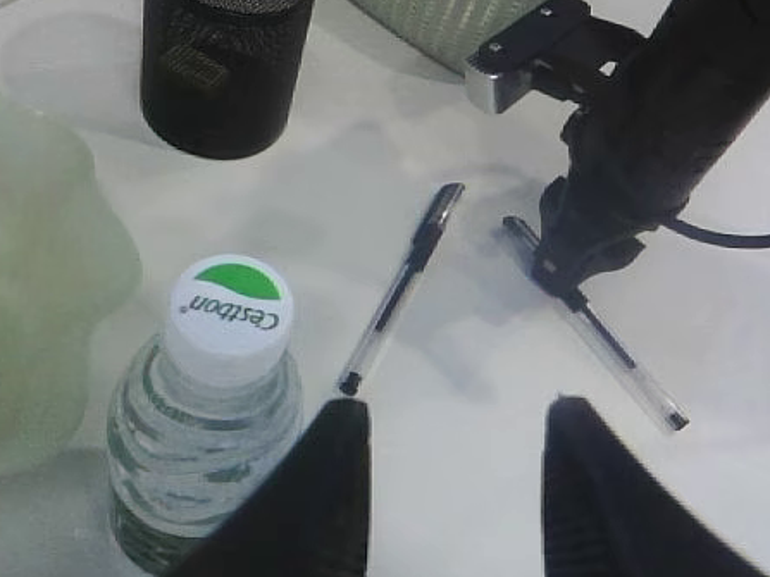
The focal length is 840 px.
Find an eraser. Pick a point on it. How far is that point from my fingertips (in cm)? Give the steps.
Where the fingertips would meet: at (460, 460), depth ≈ 12.0 cm
Eraser: at (202, 61), depth ≈ 40.7 cm
Forward = object depth - fingertip depth = 40.7 - 12.0 = 28.7 cm
Right of the fingertips ≈ -11.8 cm
Down from the fingertips ≈ -11.6 cm
Total distance = sqrt(forward^2 + right^2 + down^2) = sqrt(28.7^2 + (-11.8)^2 + (-11.6)^2) = 33.1 cm
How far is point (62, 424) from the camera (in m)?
0.316
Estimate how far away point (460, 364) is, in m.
0.438
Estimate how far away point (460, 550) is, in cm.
38.3
